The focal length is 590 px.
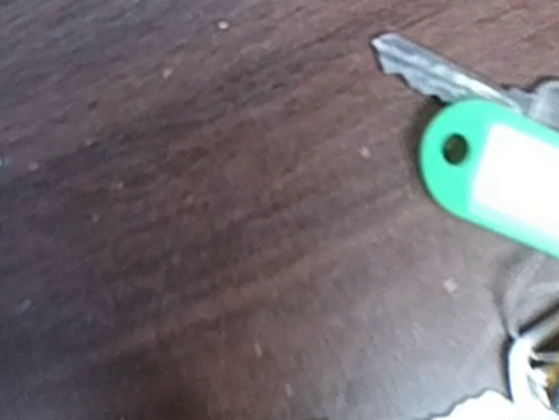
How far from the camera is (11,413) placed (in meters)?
0.105

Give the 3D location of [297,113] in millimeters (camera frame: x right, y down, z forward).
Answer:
(3, -17, 107)

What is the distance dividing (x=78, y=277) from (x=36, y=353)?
0.018 meters

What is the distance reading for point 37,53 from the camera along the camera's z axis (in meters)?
0.103

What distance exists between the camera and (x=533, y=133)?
0.105m

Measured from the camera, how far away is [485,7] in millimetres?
110

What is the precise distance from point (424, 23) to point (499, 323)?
0.060 metres

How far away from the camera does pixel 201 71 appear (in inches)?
4.16

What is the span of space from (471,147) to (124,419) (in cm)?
8.3

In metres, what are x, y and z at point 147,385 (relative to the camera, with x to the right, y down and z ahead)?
(-0.024, 0.033, 0.107)

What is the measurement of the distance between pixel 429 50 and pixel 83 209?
2.81 inches

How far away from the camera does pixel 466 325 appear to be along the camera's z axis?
11.1 cm

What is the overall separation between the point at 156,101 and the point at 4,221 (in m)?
0.037

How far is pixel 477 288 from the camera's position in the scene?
111 millimetres

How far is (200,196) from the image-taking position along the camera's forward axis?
106 millimetres

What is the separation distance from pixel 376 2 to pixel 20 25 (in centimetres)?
6.9

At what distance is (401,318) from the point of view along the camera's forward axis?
0.360 ft

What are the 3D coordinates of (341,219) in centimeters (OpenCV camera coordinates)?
(1.1, 0.2, 10.8)
